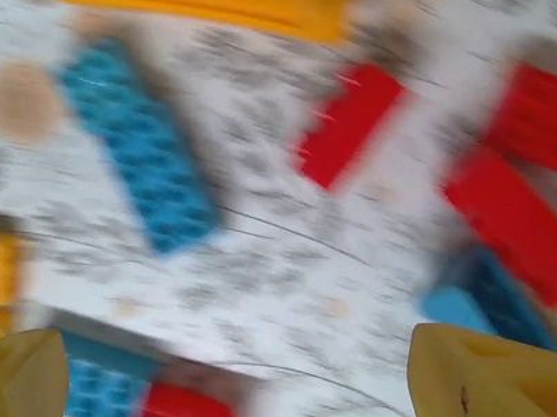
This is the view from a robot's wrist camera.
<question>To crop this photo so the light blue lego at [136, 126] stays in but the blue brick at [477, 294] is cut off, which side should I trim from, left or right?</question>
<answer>Right</answer>
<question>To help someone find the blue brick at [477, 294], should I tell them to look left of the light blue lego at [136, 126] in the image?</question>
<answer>No</answer>
